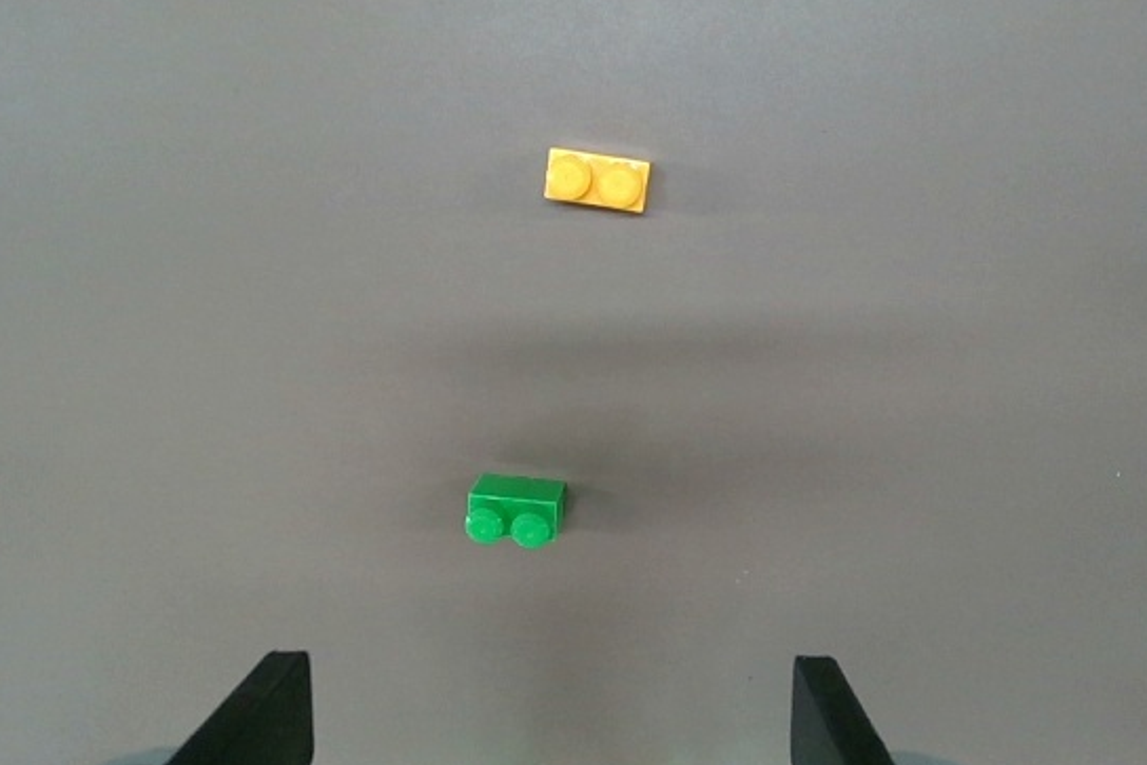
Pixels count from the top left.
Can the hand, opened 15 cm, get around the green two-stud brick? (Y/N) Y
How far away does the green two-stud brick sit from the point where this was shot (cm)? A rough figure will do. 56 cm
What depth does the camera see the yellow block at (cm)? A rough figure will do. 50 cm
